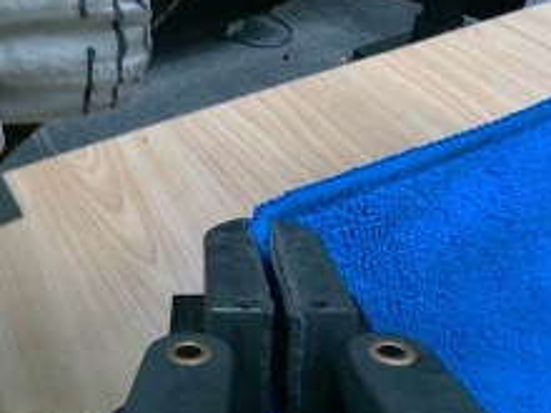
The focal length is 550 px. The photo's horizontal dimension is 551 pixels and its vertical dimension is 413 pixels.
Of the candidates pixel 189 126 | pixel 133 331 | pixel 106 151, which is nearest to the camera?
pixel 133 331

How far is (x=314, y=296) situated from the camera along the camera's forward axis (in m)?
0.079

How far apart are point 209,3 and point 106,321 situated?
1486 millimetres

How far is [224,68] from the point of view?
152.2 cm

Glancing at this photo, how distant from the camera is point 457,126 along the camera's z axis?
1.121ft

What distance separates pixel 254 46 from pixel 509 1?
26.18 inches

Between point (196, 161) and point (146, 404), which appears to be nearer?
point (146, 404)

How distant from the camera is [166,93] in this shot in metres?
1.416

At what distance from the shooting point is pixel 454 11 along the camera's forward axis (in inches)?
59.55

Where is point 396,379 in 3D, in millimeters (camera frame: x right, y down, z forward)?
(14, 20, 65)

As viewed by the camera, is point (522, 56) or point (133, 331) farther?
point (522, 56)

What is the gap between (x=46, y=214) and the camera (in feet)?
0.864

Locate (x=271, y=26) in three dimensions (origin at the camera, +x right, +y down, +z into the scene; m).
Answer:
(-0.018, -0.559, 1.723)

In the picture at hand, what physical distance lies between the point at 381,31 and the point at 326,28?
0.544ft

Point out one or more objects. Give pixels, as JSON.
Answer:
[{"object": "cloth", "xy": [529, 219]}]

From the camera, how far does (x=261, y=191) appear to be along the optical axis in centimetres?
28.8

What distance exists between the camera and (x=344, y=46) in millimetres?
1646

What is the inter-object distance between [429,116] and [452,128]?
1.6 cm
